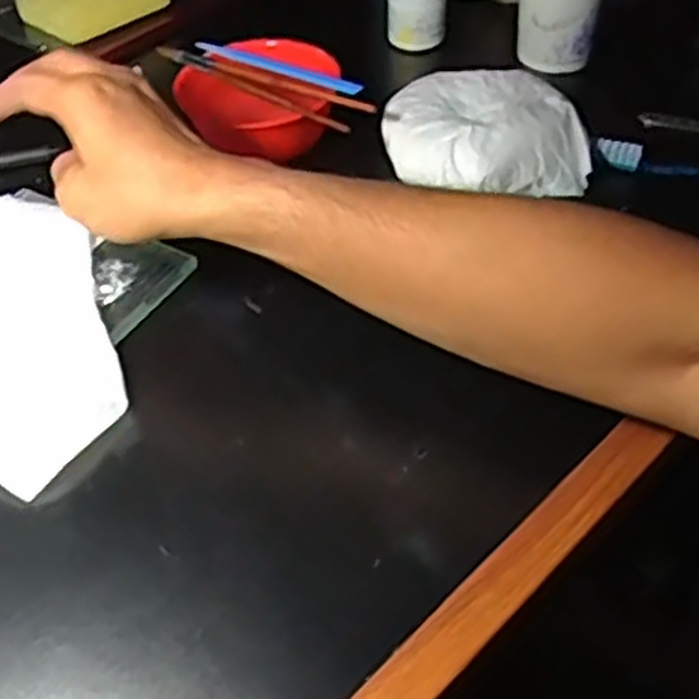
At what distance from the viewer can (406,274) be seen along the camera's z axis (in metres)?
0.405

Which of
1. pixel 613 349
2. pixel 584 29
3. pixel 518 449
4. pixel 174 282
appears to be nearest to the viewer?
pixel 613 349

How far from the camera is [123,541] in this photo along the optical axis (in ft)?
1.367

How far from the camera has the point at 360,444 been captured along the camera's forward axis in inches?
17.79

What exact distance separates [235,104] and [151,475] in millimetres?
265

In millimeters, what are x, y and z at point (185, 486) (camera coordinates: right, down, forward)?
(-80, 67, 437)

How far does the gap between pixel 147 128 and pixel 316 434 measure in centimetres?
17.5

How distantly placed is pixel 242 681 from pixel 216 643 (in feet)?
0.065

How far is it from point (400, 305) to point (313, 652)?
0.516 ft

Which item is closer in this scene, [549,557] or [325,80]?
[549,557]

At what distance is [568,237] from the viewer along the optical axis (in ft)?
1.227

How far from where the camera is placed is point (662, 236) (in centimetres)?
37.1

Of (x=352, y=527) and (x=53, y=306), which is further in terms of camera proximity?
(x=53, y=306)

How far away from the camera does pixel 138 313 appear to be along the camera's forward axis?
515 millimetres

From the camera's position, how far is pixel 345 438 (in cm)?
45.6

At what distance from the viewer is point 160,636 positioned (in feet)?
1.255

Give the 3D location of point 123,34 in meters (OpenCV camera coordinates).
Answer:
(-0.197, -0.275, 0.767)

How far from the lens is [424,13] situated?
69.1cm

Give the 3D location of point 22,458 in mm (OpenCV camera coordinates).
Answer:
(-161, 54, 436)

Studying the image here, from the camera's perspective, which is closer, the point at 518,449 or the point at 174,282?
the point at 518,449

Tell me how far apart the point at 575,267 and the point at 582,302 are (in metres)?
0.016

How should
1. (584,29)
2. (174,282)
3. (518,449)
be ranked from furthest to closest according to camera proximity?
1. (584,29)
2. (174,282)
3. (518,449)

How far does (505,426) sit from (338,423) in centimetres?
9.0
